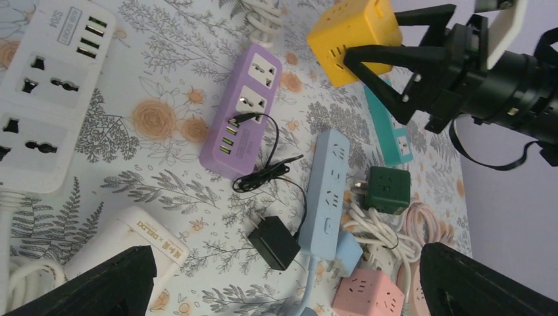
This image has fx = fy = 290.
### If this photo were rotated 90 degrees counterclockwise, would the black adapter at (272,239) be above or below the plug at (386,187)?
Below

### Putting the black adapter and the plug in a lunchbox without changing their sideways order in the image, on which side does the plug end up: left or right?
Right

